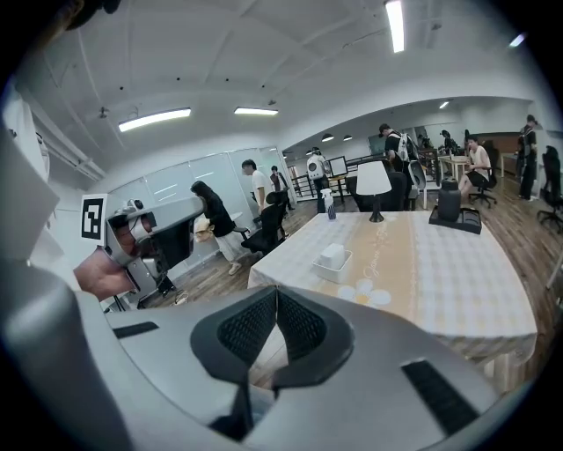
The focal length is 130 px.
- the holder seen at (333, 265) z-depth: 0.47 m
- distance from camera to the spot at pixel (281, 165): 4.65 m
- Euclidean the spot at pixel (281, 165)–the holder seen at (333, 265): 4.75 m
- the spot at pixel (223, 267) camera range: 2.43 m
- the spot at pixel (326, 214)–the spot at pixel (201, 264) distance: 3.07 m
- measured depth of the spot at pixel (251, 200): 3.87 m
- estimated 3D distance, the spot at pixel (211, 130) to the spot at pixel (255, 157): 1.51 m
